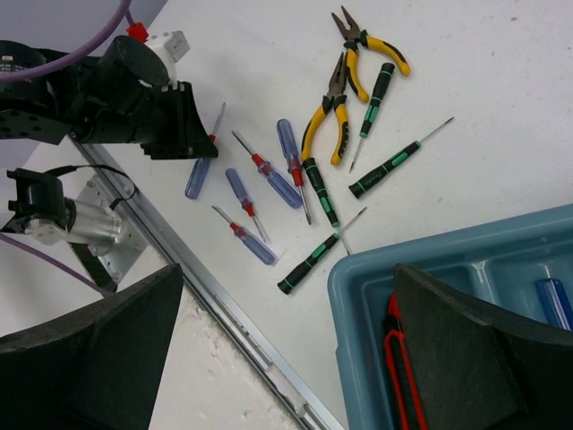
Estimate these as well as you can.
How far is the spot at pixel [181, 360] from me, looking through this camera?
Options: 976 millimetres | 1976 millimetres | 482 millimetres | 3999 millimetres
482 millimetres
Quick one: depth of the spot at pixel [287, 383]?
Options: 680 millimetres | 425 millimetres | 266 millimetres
425 millimetres
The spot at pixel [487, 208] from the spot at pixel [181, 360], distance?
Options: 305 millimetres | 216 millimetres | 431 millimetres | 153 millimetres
431 millimetres
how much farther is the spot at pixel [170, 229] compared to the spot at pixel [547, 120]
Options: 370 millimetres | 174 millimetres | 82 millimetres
174 millimetres
